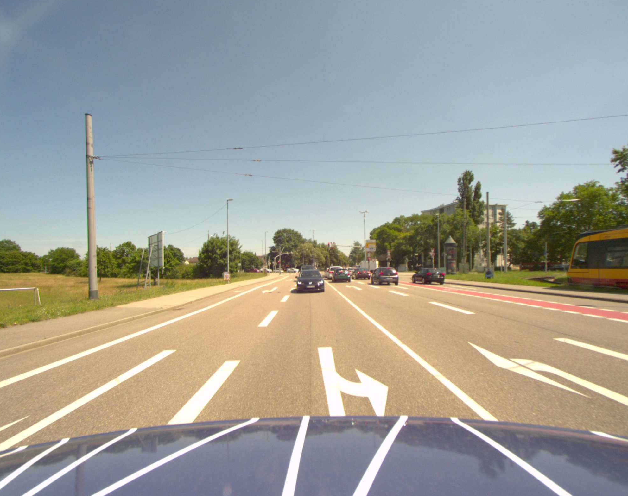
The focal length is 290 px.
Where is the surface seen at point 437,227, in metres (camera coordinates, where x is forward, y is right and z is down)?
(81.61, 34.01, -5.43)

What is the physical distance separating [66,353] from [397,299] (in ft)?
39.7

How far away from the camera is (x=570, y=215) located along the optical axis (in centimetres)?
6425

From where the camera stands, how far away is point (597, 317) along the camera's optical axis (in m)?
8.68

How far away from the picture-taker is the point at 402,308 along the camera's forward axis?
36.1 ft

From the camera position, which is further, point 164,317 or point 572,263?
point 572,263

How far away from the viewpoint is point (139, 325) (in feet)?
30.0

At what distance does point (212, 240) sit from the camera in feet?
225

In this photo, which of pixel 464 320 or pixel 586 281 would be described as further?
pixel 586 281

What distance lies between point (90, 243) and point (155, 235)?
79.5 feet

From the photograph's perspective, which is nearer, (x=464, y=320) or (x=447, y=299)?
(x=464, y=320)

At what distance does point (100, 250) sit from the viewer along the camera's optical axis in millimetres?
64010

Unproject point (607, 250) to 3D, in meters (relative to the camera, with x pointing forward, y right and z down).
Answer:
(16.10, 15.86, 0.17)

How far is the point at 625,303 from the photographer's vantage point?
39.0 ft

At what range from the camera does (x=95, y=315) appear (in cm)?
1078

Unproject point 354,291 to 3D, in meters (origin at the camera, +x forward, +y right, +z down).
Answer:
(18.86, 2.60, 2.87)

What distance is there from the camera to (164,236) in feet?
108

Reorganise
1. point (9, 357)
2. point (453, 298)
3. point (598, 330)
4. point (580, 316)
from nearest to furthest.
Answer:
point (9, 357) → point (598, 330) → point (580, 316) → point (453, 298)

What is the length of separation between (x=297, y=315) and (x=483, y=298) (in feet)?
31.1

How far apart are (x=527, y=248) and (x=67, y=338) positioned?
89403 mm

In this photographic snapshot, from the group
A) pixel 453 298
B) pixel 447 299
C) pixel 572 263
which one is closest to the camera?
pixel 447 299

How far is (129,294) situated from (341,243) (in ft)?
133

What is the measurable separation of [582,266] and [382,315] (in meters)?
15.6
